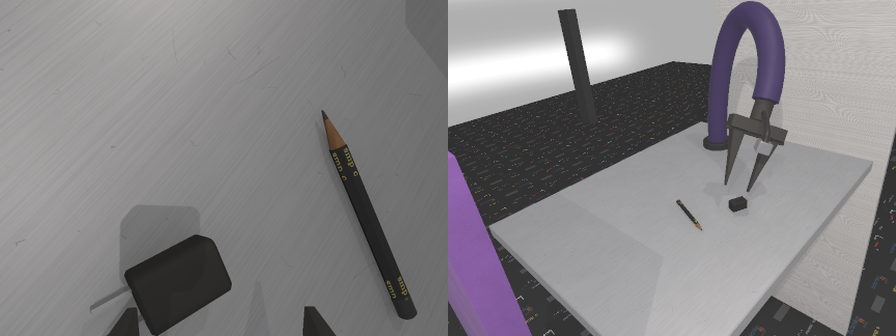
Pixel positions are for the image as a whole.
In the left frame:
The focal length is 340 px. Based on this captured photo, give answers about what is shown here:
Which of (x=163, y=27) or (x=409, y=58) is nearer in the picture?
(x=163, y=27)

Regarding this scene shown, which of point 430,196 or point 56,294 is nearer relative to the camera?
point 56,294

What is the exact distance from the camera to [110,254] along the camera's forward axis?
13.9cm

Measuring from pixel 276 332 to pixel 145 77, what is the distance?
0.135 m

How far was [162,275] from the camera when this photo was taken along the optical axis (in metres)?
0.124

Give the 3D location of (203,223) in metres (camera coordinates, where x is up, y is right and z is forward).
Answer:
(-0.026, -0.009, 0.156)

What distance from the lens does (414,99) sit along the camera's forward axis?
221mm

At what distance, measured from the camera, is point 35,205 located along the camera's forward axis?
13.0 cm

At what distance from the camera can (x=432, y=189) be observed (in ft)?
0.719

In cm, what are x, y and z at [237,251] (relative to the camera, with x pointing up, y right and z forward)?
(-4.0, 0.6, 16.1)

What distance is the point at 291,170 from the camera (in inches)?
7.00

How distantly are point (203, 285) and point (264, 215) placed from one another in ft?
0.174

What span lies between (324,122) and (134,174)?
104mm

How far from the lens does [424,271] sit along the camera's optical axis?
209 mm

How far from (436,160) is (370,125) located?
0.193ft

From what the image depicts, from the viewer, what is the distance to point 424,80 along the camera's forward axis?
0.227 meters
